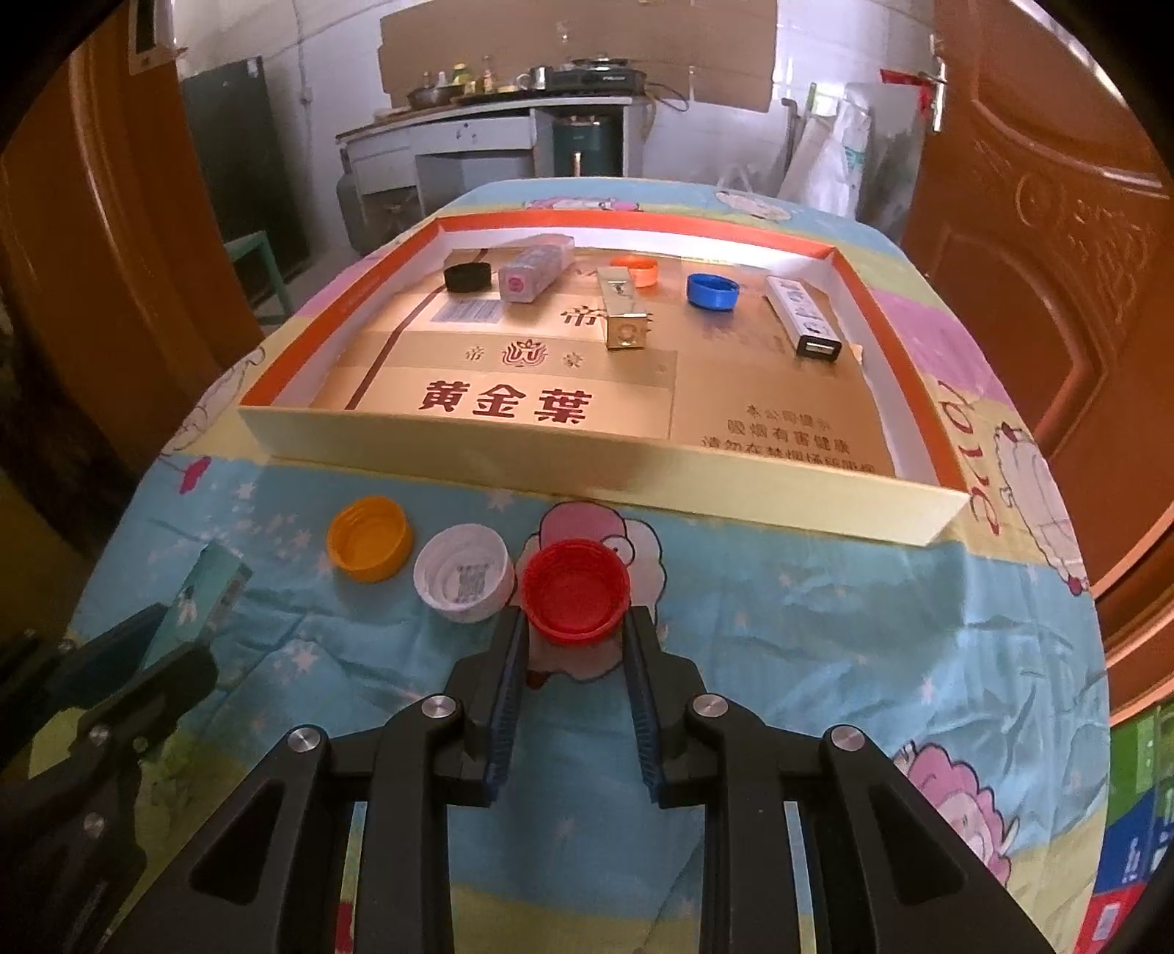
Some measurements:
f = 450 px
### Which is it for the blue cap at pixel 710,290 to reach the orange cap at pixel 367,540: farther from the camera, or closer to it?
closer

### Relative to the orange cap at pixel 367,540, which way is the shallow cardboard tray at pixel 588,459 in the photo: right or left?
right

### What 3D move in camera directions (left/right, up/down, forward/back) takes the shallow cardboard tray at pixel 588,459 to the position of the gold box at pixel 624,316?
0.018 meters to the right; 0.070 meters up; 0.048 meters forward

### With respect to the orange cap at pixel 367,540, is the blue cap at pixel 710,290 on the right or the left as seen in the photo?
right

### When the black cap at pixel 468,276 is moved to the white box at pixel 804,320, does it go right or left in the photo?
right

